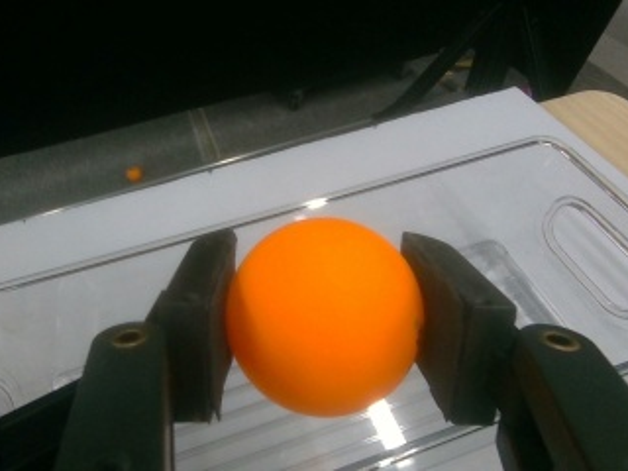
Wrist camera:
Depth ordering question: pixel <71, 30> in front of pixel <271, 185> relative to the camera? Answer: No
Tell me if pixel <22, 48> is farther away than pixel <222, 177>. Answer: Yes
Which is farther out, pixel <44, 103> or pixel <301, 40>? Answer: Pixel <301, 40>
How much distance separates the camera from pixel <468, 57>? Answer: 1491 mm
